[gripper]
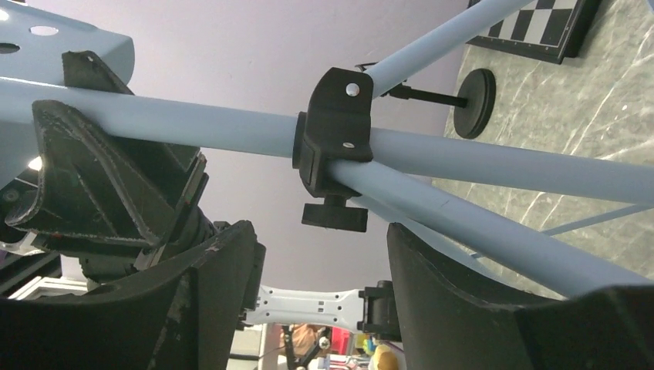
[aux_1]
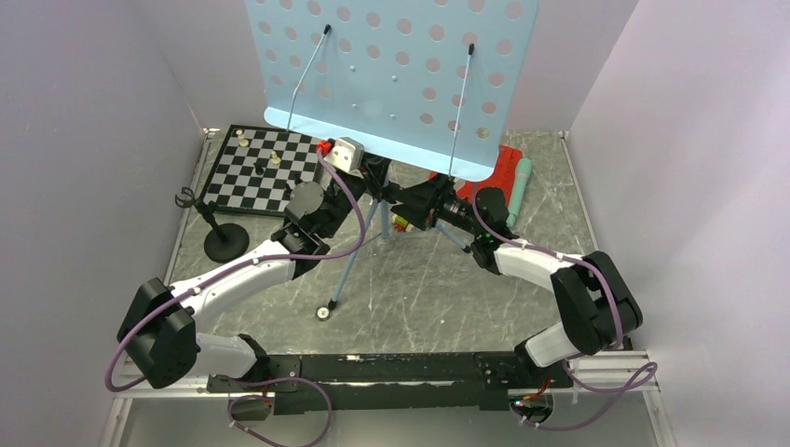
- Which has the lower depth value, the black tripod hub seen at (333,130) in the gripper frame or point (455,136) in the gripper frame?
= black tripod hub seen at (333,130) in the gripper frame
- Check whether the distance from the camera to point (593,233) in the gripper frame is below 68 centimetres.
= Yep.
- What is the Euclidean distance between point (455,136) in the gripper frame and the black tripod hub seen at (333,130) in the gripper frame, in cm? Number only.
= 56
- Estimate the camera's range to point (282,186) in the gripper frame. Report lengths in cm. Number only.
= 77
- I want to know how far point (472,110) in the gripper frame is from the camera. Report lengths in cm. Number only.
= 54
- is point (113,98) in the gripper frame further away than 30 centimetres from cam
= Nope.
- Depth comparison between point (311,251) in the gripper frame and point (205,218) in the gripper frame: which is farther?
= point (311,251) in the gripper frame
